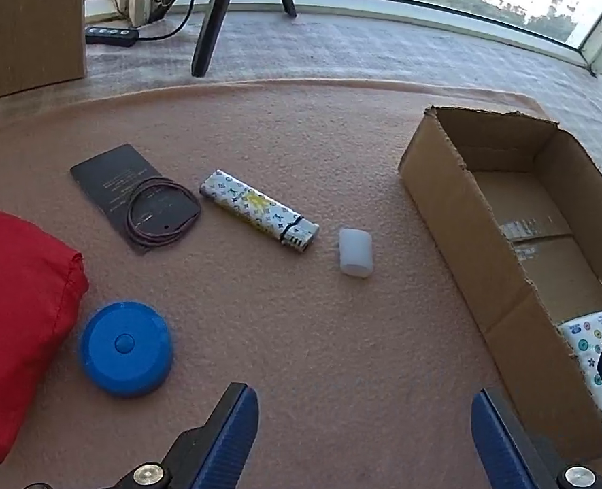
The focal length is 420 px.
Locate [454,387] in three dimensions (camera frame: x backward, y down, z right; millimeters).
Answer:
(-238, 89, 94)

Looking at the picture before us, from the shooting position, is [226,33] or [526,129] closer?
[526,129]

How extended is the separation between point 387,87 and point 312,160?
0.547 ft

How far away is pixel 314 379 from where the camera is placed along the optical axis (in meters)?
0.23

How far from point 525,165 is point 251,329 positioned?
0.32 meters

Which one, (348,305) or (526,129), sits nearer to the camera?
(348,305)

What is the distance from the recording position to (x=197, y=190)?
0.29 metres

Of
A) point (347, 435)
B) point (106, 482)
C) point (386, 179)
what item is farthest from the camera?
point (386, 179)

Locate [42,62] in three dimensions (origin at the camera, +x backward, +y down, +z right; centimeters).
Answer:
(-32.1, -17.8, -25.5)

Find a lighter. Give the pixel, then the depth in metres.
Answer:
[258, 210], 0.279 metres

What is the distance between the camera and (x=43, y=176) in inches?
10.90

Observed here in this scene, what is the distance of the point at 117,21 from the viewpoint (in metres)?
0.42

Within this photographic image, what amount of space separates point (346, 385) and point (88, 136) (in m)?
0.28

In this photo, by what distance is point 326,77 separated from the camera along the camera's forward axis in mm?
425

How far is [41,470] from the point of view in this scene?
0.17m

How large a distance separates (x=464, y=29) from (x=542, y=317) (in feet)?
2.03

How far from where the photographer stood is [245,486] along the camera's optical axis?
7.29 inches

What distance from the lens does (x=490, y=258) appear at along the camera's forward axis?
24.2 centimetres
